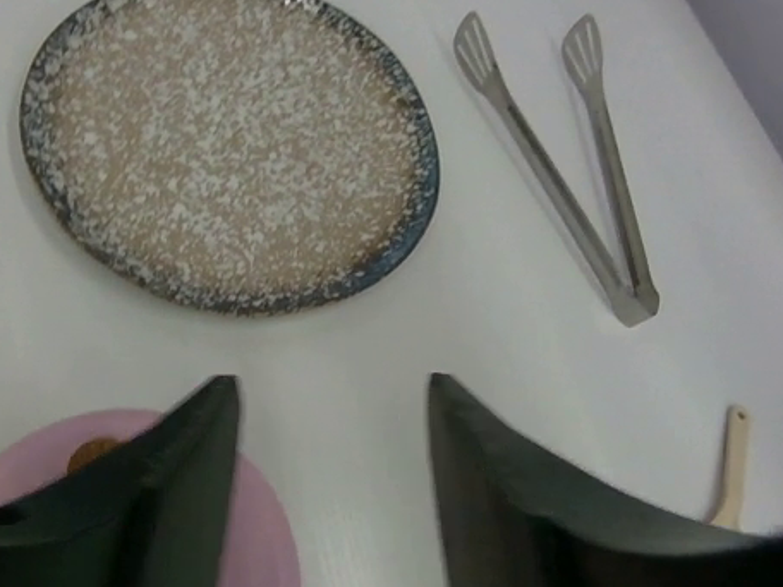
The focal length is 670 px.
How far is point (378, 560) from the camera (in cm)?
36.8
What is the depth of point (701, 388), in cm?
47.7
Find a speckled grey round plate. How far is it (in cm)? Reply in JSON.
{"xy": [227, 138], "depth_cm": 44.7}
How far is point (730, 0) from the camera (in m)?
0.676
